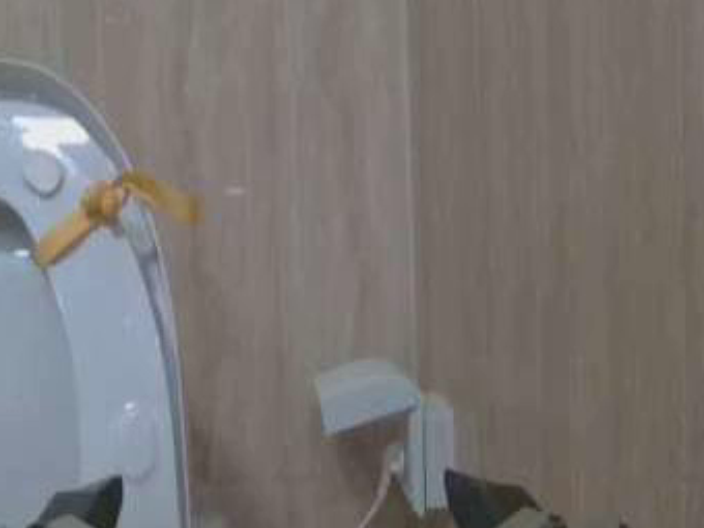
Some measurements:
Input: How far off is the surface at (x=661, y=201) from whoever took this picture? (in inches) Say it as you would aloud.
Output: seventeen inches
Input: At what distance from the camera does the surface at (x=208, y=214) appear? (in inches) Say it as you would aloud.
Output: thirty-five inches
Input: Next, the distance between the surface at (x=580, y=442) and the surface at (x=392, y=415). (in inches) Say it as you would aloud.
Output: twelve inches
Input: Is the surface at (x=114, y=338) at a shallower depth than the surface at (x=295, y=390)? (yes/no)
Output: yes
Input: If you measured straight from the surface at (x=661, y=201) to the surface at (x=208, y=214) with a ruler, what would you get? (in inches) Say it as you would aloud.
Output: twenty-four inches
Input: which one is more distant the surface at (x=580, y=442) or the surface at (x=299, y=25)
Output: the surface at (x=299, y=25)
